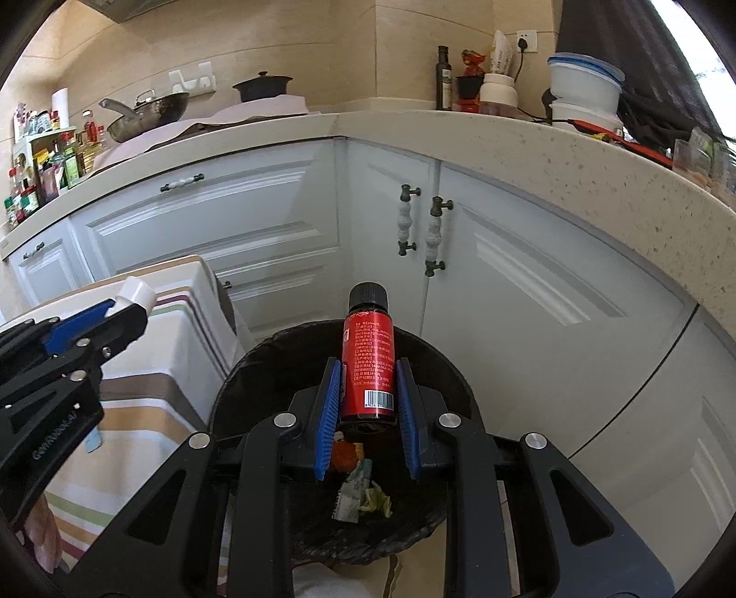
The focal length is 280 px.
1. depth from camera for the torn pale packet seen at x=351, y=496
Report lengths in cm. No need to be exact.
31 cm
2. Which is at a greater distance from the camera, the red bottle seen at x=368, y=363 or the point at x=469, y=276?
the point at x=469, y=276
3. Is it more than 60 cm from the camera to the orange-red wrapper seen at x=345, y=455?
no
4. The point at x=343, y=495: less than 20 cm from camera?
no
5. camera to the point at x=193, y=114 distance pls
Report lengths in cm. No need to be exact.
82 cm
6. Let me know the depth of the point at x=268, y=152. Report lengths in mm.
592 mm
